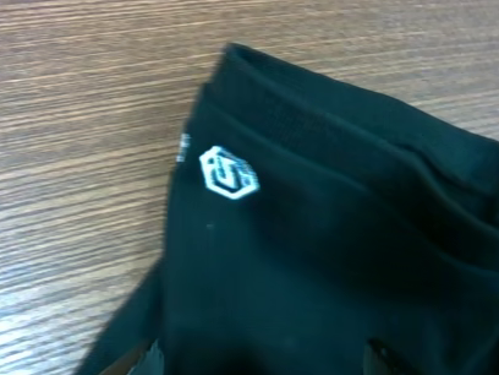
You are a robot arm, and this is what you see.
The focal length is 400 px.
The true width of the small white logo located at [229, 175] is 15 millimetres.
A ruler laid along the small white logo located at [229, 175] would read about 22 millimetres.
